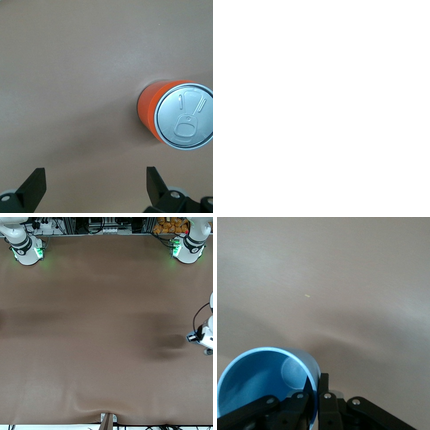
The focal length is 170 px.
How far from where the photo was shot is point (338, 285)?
0.875ft

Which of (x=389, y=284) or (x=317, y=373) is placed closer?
(x=317, y=373)

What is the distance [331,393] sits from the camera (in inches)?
4.76

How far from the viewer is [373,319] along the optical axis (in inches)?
10.82

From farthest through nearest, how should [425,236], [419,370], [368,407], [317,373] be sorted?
[419,370] → [425,236] → [317,373] → [368,407]

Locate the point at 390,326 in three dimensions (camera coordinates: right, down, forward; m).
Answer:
(0.109, 0.005, 0.276)

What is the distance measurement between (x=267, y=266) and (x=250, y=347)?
134 millimetres

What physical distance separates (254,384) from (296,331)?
11.7cm

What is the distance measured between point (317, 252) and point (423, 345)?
0.23 meters

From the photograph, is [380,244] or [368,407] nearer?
[368,407]

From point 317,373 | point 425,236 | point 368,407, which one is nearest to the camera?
point 368,407

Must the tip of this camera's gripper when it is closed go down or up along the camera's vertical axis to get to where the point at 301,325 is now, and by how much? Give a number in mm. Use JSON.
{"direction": "up", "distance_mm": 60}

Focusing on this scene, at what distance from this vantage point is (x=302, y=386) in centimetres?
23.7

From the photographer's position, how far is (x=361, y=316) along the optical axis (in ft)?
0.90

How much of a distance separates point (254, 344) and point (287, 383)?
0.09 meters

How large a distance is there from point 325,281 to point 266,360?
0.478 feet

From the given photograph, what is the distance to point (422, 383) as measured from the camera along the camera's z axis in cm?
29.2

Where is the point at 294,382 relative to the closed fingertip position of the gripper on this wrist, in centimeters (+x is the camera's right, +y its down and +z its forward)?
(-3.4, 1.7, 7.2)

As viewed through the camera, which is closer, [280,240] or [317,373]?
[317,373]

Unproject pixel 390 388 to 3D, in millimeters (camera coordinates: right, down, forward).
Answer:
(117, 114, 294)

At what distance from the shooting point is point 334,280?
0.871 feet

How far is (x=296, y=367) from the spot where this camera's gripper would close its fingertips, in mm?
77

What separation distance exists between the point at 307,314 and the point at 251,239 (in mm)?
138

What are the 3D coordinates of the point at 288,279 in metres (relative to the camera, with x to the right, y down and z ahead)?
(-0.053, -0.068, 0.266)

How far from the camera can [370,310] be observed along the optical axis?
0.27 meters

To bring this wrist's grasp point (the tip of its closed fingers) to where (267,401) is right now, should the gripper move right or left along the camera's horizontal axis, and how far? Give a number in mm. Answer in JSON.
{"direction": "left", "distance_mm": 31}

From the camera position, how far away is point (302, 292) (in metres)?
0.27
